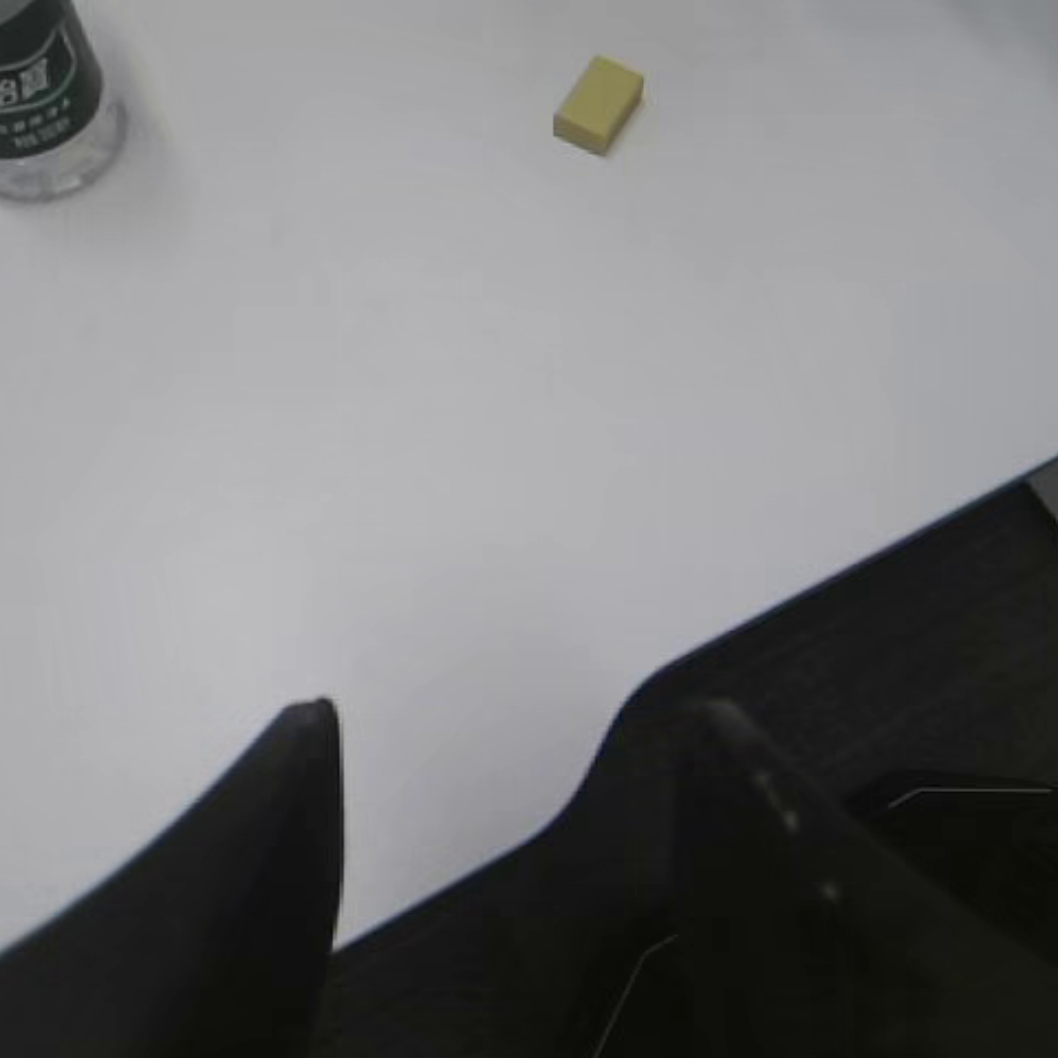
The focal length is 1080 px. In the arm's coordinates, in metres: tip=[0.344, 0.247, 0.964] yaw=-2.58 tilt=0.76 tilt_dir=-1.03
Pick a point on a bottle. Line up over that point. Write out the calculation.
Bottle: pixel (5, 91)
Where the gripper would land: (481, 886)
Error right in the image ≈ -0.146 m
Error up in the image ≈ 0.219 m
Image right, in the arm's axes = (cos(yaw), sin(yaw)) = (cos(-2.58), sin(-2.58)) = (-0.846, -0.533)
Image up, in the arm's axes = (-sin(yaw), cos(yaw)) = (0.533, -0.846)
Move = error right * image right + error up * image up = -0.146 * (-0.846, -0.533) + 0.219 * (0.533, -0.846) = (0.240, -0.107) m
Goal = tip + move = (0.344, 0.247) + (0.240, -0.107) = (0.584, 0.140) m
Distance to move = sqrt(0.240^2 + (-0.107)^2) = 0.263 m
Lined up already (within 0.02 m)? 0.263 >= 0.02, so no
